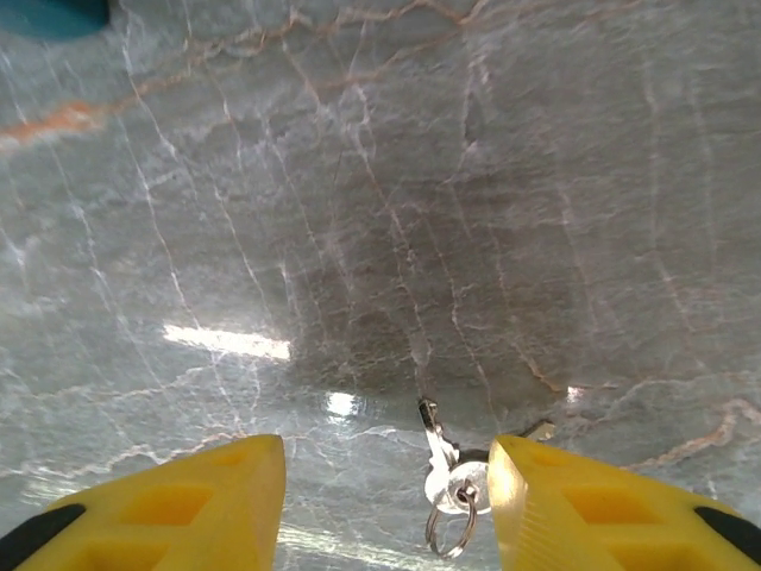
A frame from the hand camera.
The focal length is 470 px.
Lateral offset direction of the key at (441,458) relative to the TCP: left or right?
Right.
